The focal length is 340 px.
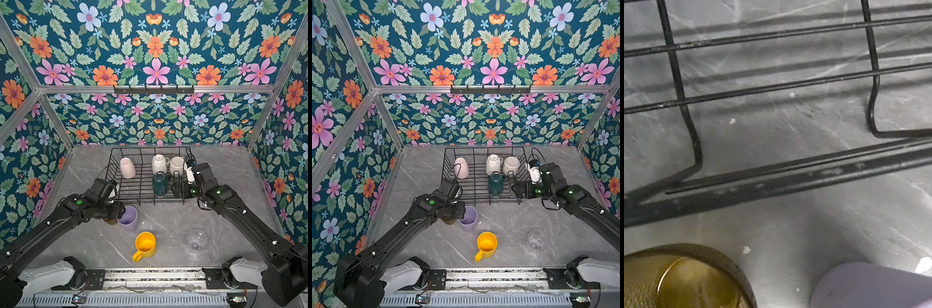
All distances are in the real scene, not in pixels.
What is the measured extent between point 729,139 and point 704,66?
39 millimetres

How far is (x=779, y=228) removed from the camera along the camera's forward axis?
208mm

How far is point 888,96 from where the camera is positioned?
215 mm

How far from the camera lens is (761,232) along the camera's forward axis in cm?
20.8

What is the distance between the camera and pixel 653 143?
0.208 meters

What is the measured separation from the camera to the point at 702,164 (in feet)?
0.681

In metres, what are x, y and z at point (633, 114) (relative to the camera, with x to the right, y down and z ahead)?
(-0.076, -0.018, 0.210)

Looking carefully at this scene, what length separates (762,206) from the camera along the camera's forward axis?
0.209 metres

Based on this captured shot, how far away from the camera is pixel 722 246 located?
0.676 ft

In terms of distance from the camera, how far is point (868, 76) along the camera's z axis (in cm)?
21.5

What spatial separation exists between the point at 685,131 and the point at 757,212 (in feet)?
0.191

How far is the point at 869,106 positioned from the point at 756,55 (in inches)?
2.83

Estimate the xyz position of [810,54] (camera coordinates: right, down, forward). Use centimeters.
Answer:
(2.1, -5.4, 21.3)

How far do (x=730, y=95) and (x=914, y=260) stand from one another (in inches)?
5.88

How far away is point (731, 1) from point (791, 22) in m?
0.034

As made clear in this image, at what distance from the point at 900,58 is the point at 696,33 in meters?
0.120

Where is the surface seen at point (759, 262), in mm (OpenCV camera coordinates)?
(-11, 62, 206)

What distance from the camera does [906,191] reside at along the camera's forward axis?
0.213 metres
